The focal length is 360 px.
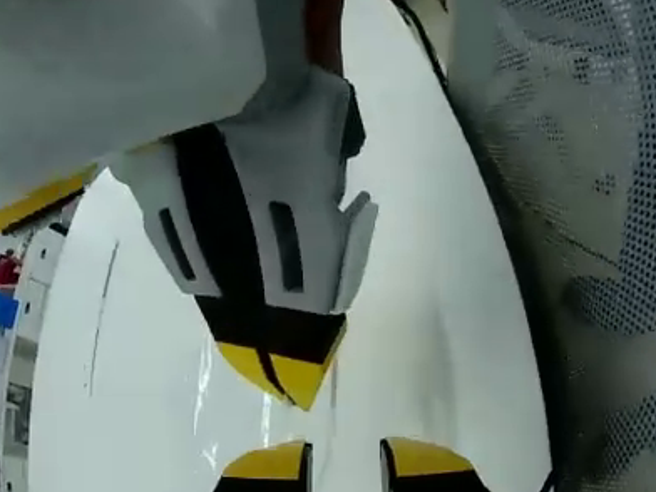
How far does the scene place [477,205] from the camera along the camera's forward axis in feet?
0.72

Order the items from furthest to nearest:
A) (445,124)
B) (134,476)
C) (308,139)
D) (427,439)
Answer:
(134,476), (445,124), (427,439), (308,139)

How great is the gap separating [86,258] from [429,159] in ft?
2.65

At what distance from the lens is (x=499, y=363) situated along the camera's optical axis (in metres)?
0.17

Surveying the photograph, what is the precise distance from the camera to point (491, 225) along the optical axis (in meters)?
0.21

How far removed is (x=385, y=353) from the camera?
211 mm

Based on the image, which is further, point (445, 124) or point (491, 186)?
point (445, 124)

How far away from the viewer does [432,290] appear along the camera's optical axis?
0.698ft

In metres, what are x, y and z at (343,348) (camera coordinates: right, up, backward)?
(0.010, -0.068, -0.229)

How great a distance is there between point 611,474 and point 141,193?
0.24 m

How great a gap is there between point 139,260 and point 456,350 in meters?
0.47

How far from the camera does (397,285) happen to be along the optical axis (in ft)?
0.75

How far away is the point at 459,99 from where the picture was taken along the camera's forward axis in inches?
10.31

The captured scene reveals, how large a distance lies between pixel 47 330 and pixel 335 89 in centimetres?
112.1

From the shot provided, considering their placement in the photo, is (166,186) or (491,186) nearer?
(166,186)

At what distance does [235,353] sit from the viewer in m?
0.13

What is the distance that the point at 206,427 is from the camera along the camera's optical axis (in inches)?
10.53

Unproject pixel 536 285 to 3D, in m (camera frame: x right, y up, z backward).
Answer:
(0.122, -0.021, -0.181)

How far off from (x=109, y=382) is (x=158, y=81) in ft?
1.68

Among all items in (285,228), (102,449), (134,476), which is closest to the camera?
(285,228)

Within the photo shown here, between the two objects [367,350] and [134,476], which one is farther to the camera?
[134,476]

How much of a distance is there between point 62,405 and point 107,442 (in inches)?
11.35

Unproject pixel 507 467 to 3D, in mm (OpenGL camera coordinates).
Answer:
(94, -113, -140)
